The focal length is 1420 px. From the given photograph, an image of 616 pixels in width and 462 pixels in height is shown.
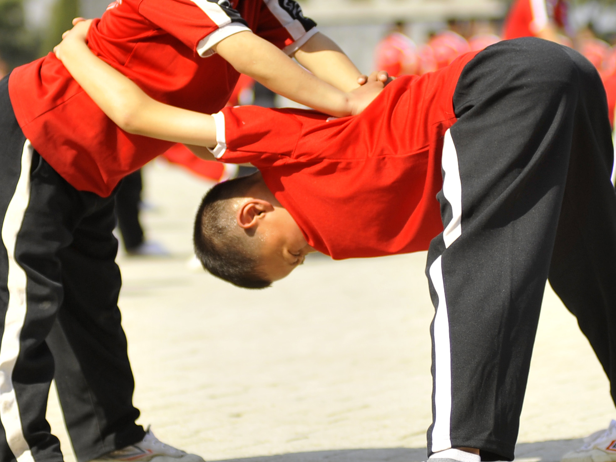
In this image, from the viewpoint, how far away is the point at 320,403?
5.80 meters

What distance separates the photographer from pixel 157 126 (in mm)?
3909

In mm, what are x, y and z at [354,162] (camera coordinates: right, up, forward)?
(122, 180, 3746)

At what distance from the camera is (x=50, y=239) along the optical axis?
423cm

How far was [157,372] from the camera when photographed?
6637 millimetres

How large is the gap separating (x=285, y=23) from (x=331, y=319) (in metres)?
4.13

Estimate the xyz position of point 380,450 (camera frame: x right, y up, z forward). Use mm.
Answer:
(248, -747, 4875)

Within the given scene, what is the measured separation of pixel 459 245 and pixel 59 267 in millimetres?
1289

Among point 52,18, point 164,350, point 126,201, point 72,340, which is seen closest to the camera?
point 72,340

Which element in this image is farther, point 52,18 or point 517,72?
point 52,18

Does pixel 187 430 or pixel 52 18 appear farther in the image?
pixel 52 18

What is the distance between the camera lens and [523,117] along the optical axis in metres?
3.67

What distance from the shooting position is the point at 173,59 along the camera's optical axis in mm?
4084

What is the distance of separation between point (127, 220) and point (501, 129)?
8.01 m

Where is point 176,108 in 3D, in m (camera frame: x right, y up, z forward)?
(-0.37, 0.35, 4.01)

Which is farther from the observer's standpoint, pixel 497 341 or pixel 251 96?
pixel 251 96

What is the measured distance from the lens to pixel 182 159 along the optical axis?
9509 mm

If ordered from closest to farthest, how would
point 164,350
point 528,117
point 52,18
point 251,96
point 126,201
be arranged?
point 528,117, point 164,350, point 126,201, point 251,96, point 52,18

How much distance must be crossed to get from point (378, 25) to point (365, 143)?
32988 mm

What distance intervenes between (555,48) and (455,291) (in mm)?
702

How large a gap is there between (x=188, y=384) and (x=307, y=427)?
114 centimetres

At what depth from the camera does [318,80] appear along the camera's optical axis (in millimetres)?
3878

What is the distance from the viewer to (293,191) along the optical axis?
3823mm
